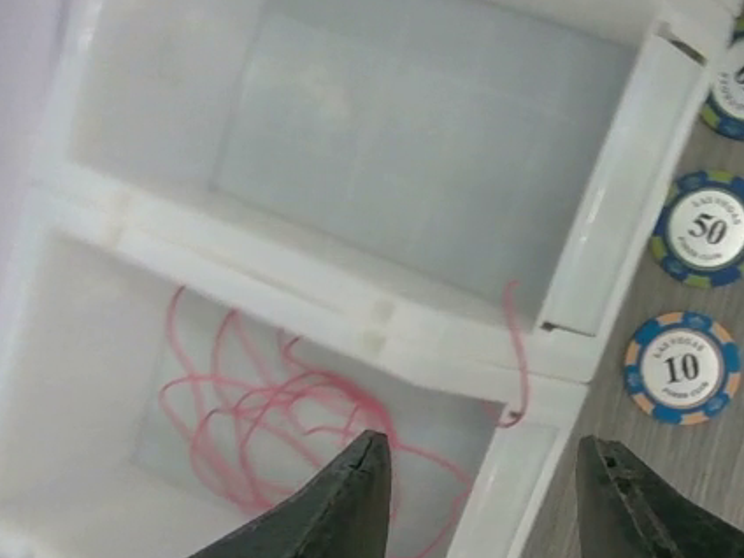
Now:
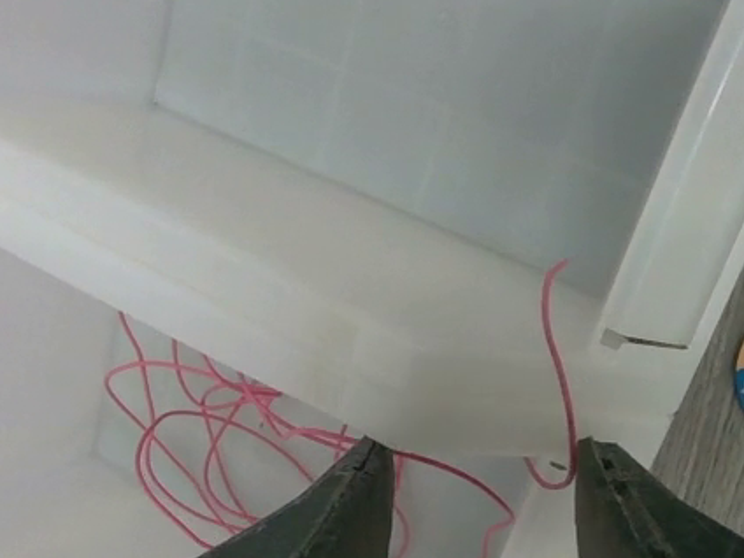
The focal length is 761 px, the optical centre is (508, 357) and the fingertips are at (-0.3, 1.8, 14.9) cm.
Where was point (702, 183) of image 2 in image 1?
[597, 229]
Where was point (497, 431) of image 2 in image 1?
[477, 376]
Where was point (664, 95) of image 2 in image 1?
[575, 183]
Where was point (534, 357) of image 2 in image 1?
[502, 332]
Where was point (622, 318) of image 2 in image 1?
[554, 312]
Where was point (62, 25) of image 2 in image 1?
[170, 130]
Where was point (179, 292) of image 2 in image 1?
[276, 291]
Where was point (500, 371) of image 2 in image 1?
[482, 338]
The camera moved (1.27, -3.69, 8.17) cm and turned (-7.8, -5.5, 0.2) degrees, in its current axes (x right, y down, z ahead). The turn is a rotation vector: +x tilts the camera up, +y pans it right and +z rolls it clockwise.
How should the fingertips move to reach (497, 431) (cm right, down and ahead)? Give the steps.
Match in image 1: (477, 376)
Lens distortion: small
Without the rotation = (477, 376) rotated by (7.8, 5.5, -0.2) degrees = (550, 272)
Disparity in y = 272 - 431 = -159 px
Pixels from centre = 272 - 357 = -85 px
Depth = (focal length * move down - pixels from centre * move ahead) / disparity = (761 * (-3.69) - (-85) * 8.17) / (-159) = (-2808.09 - (-694.45)) / (-159) = -2113.64 / (-159) = 13.3 cm
Right of the camera = (x - centre x) * depth / focal length = (497 - 508) * 13.3 / 761 = -0.2 cm
Down from the camera = (y - centre y) * depth / focal length = (431 - 357) * 13.3 / 761 = 1.3 cm
From the fingertips = (right, down, depth) - fingertips = (-0.2, 1.3, 13.3) - (-0.3, 1.8, 14.9) = (0.1, -0.5, -1.6) cm
Between the fingers? maybe
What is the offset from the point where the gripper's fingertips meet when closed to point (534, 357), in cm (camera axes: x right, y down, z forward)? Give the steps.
Match in image 1: (502, 332)
Lens distortion: small
Without the rotation = (502, 332) rotated by (7.8, 5.5, -0.2) degrees = (575, 227)
Disparity in y = 227 - 357 = -130 px
Pixels from centre = 227 - 357 = -130 px
Depth = (focal length * move down - pixels from centre * move ahead) / disparity = (761 * (-3.69) - (-130) * 8.17) / (-130) = (-2808.09 - (-1062.1)) / (-130) = -1745.99 / (-130) = 13.4 cm
Right of the camera = (x - centre x) * depth / focal length = (534 - 508) * 13.4 / 761 = 0.5 cm
Down from the camera = (y - centre y) * depth / focal length = (357 - 357) * 13.4 / 761 = 0.0 cm
From the fingertips = (right, down, depth) - fingertips = (0.5, 0.0, 13.4) - (-0.3, 1.8, 14.9) = (0.8, -1.8, -1.5) cm
Between the fingers? no
